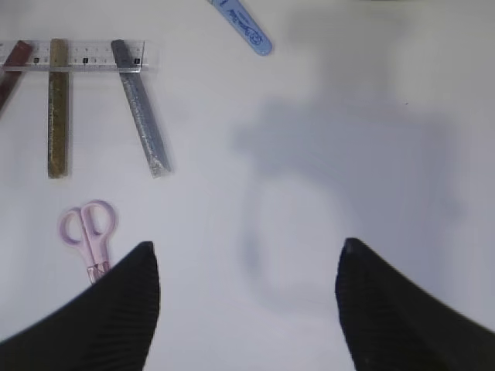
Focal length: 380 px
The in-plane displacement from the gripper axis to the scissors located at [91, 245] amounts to 5in left and 5in down.
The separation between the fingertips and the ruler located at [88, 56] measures 12in.
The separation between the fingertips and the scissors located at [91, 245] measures 10in.
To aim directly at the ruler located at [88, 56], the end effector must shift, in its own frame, up.
